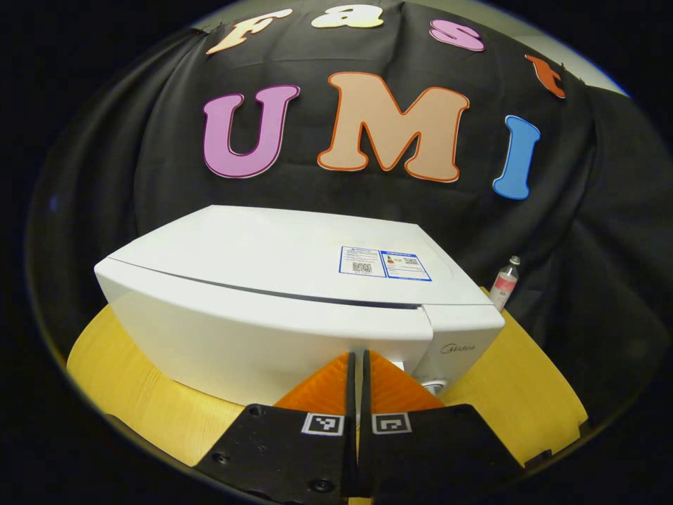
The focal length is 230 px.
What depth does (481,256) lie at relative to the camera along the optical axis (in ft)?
1.787

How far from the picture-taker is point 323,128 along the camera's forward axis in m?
0.460

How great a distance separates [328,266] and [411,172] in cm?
41.6

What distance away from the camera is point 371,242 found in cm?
24.8

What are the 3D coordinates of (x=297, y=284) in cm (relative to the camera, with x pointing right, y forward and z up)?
(-2.8, 15.5, -2.5)

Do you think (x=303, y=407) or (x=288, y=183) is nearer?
(x=303, y=407)

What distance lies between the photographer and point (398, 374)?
3.95 inches

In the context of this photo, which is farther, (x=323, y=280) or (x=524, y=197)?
(x=524, y=197)

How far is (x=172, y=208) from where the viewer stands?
584mm

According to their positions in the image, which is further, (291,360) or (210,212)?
(210,212)

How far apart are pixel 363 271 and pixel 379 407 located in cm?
12.2

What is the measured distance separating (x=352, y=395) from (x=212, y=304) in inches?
4.03

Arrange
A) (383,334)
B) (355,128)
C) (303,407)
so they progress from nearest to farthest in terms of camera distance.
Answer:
(303,407) < (383,334) < (355,128)

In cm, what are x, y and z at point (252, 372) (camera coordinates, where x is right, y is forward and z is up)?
(-7.2, 14.9, -10.9)

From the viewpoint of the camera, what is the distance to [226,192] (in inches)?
22.58

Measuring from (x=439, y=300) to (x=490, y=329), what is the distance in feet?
0.157

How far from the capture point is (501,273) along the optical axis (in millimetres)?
422

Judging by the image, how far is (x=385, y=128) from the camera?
0.435 meters

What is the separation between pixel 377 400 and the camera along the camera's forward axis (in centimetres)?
8.0

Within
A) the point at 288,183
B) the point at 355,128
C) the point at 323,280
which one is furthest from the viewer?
the point at 288,183

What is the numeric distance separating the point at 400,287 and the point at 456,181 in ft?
1.503

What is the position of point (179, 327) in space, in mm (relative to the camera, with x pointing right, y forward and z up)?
(-123, 133, -64)

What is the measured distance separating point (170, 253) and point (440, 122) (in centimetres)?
58.6
